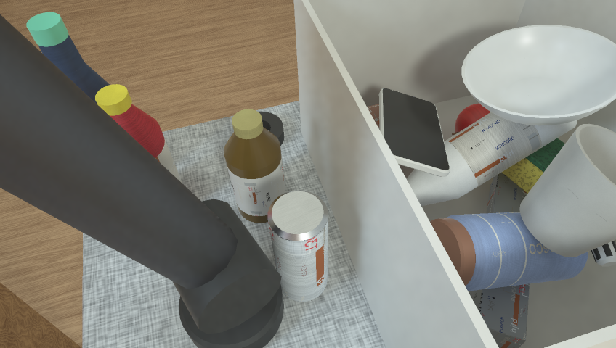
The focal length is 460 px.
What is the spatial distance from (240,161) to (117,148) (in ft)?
0.771

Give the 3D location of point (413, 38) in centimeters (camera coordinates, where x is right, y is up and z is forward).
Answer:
(13.0, 16.8, 56.3)

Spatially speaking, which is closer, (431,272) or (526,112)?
(431,272)

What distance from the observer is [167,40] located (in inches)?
74.00

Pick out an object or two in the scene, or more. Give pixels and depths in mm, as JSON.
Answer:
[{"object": "phone", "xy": [412, 132], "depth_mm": 480}, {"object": "can", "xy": [300, 243], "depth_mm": 387}, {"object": "cup", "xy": [576, 195], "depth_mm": 341}, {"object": "jar", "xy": [500, 251], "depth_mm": 376}]

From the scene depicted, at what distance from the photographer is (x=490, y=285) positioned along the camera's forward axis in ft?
1.268

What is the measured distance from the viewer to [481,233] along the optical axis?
0.377 metres

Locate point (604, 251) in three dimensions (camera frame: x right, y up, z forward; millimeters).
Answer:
(283, -75, 438)

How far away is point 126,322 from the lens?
0.477 metres

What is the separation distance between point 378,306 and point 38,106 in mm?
347

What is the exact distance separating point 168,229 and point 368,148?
6.26 inches

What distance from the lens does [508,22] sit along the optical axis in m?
0.587

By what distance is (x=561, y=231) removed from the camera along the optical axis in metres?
0.362

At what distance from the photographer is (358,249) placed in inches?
18.46

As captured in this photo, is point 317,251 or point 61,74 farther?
point 317,251

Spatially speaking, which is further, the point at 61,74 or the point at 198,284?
the point at 198,284

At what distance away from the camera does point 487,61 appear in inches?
18.80

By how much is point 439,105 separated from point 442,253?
0.434 meters
